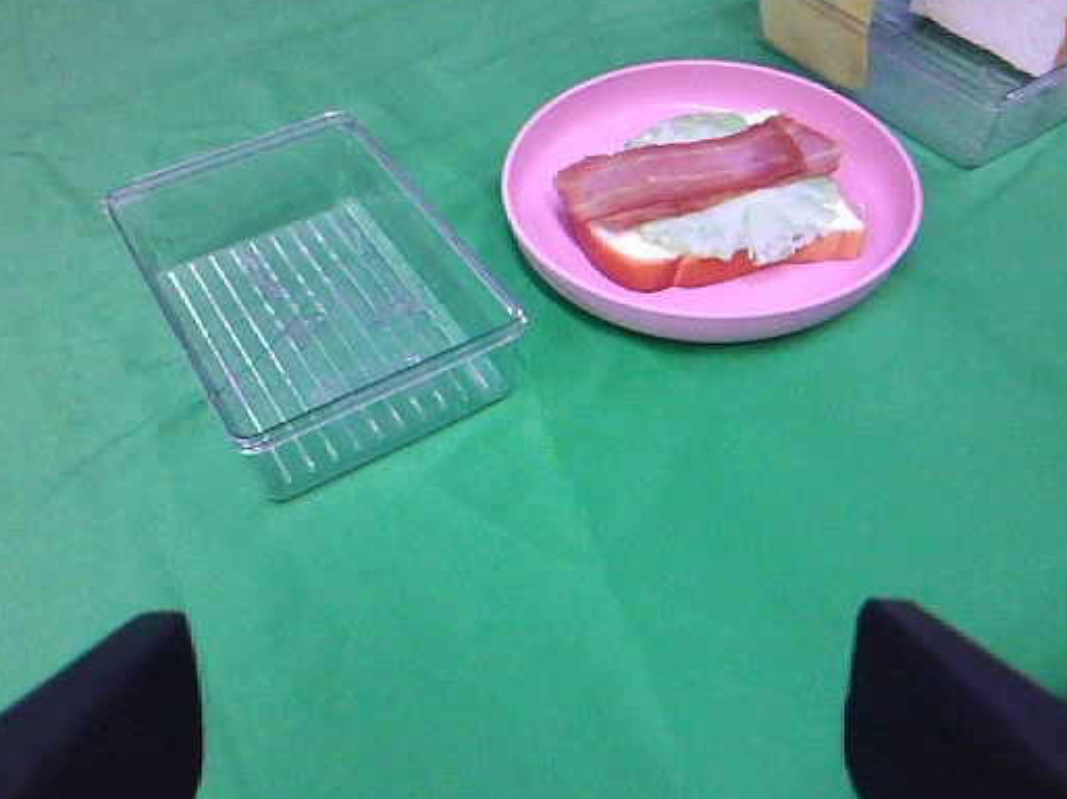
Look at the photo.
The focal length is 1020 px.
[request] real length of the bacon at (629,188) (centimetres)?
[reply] Approximately 14.8cm
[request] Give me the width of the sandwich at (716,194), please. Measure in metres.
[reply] Approximately 0.138m
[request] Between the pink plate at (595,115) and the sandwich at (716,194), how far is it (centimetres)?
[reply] Approximately 10.5cm
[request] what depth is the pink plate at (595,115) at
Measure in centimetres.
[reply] Approximately 58.4cm
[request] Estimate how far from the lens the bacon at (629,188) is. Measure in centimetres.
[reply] Approximately 51.7cm
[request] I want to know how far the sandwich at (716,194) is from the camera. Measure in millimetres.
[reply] Approximately 517mm
